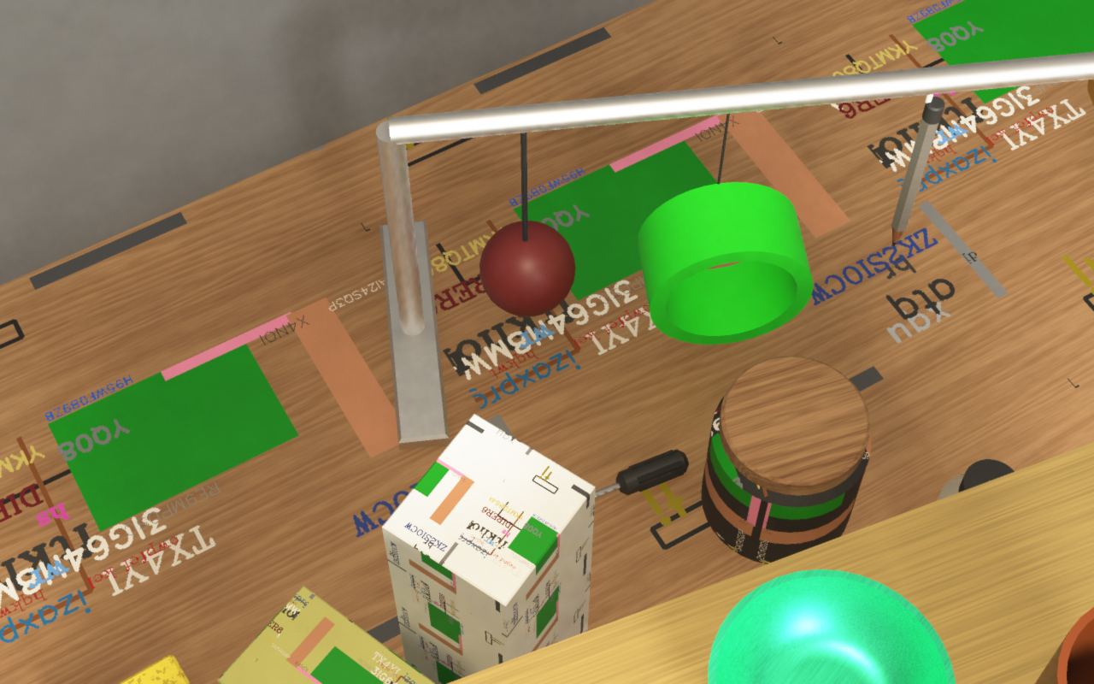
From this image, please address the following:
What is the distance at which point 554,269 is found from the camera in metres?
0.995

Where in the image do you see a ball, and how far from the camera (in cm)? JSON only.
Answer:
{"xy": [527, 268], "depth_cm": 99.0}

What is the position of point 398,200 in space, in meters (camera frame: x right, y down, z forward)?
(-0.081, -0.077, 0.937)

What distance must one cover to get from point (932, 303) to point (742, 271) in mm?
132

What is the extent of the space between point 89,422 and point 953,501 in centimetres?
54.1

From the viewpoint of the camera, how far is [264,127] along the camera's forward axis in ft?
3.618

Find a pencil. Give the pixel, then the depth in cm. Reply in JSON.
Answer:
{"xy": [916, 166], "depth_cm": 97.0}

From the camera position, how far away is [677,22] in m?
1.206

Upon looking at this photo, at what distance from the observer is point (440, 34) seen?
1123 millimetres

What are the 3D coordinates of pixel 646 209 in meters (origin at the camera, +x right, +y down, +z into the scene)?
(0.065, -0.086, 1.119)

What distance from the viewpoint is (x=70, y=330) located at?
1068 mm

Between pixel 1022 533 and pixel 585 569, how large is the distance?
235 mm

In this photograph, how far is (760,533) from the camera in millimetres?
950

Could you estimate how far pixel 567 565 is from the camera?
832 mm

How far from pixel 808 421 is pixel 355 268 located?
326 mm

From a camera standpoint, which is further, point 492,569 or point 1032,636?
point 492,569

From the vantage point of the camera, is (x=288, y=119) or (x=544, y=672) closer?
(x=544, y=672)

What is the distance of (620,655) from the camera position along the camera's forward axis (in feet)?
2.264

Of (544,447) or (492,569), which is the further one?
(544,447)
